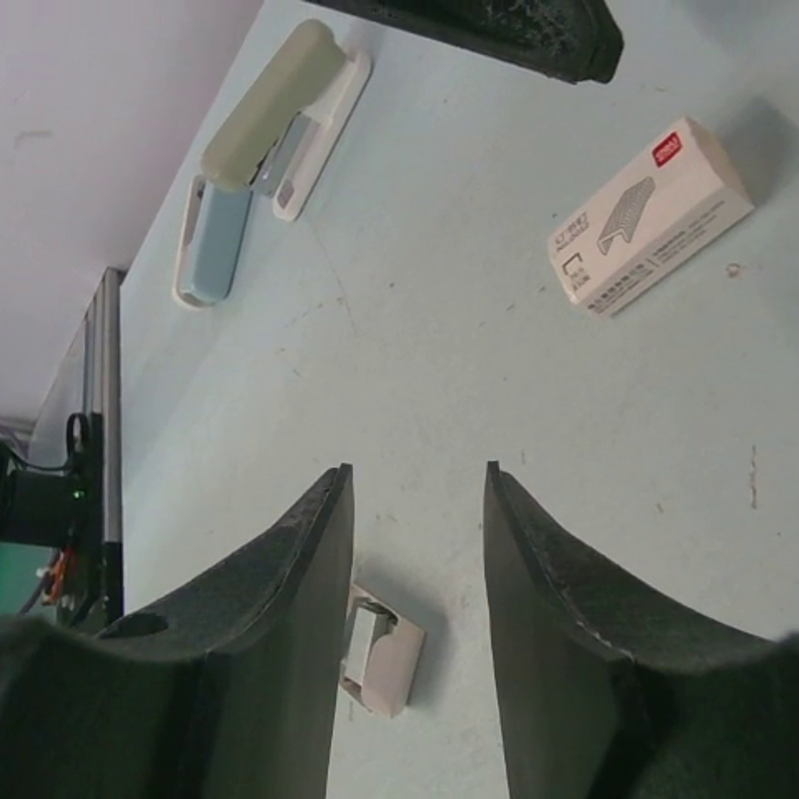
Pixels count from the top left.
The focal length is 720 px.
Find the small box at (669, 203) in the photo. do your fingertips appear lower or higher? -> Lower
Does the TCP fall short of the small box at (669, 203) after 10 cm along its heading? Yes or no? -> No
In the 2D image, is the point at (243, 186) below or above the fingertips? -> Above
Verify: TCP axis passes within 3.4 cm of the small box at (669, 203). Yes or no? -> No
